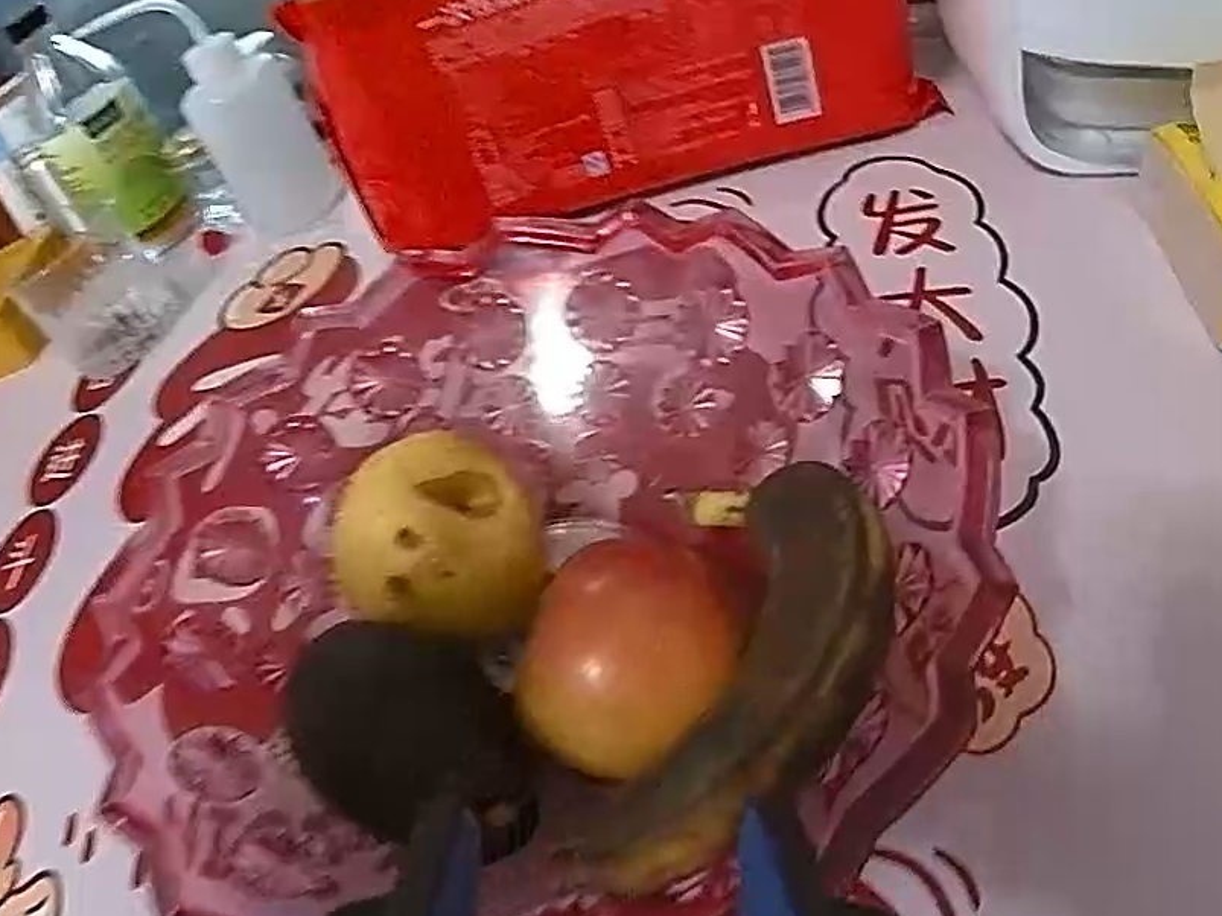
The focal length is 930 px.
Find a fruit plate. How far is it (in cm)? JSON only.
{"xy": [641, 356], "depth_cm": 32.4}
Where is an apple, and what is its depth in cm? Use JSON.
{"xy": [632, 644], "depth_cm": 22.7}
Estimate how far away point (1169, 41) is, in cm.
27.7
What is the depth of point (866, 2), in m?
0.355
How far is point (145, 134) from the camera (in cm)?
49.7
